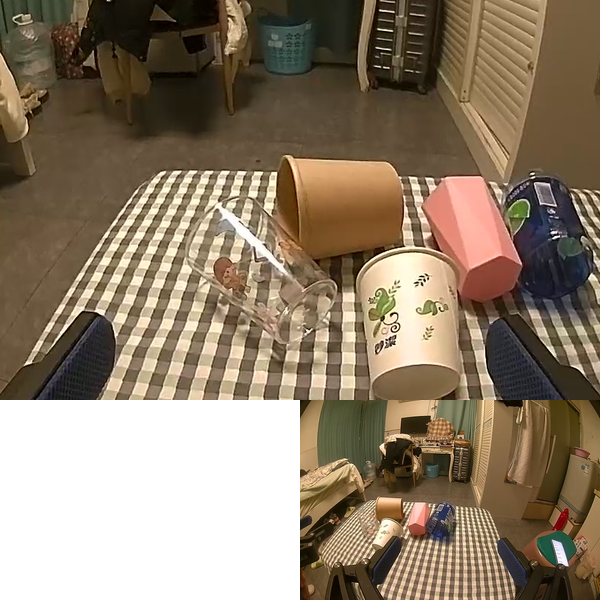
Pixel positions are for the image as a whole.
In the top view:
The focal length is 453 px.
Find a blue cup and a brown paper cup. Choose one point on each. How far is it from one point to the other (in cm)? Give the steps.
Blue cup: at (547, 236), depth ≈ 31.0 cm
Brown paper cup: at (342, 204), depth ≈ 34.0 cm
Gap across the image ≈ 16.0 cm
Depth gap = 34.0 - 31.0 = 3.0 cm
Total distance = sqrt(gap across the image^2 + depth gap^2) = sqrt(16.0^2 + 3.0^2) = 16.3 cm
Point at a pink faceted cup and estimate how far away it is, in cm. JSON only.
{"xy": [471, 236], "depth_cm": 32.9}
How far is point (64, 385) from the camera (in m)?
0.079
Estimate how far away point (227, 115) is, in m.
1.978
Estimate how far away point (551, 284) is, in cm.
32.0
